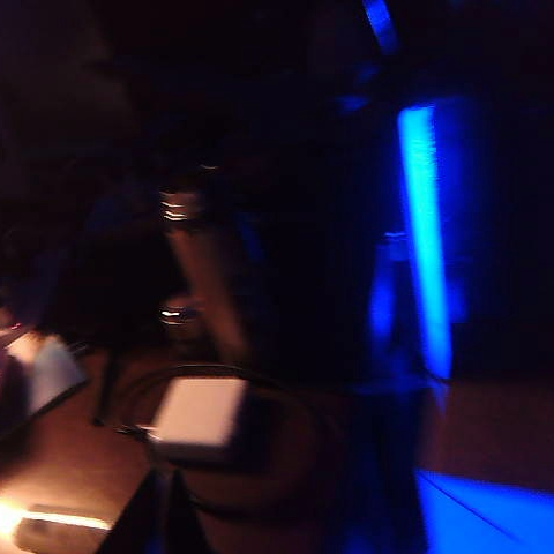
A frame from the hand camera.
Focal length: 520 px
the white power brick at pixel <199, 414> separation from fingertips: 41.1 cm.
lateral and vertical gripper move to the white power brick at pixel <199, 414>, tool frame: Left 0.9 cm and down 28.9 cm.
